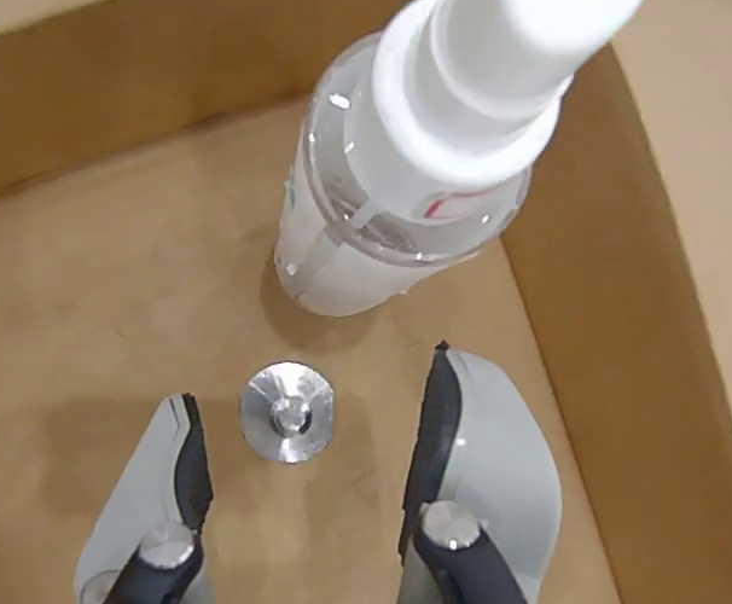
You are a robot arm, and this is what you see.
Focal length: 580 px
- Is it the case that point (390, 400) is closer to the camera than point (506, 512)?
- No
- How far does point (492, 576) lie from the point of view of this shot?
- Around 78 mm
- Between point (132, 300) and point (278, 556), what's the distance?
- Around 94 mm
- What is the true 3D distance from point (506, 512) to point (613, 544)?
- Around 128 mm
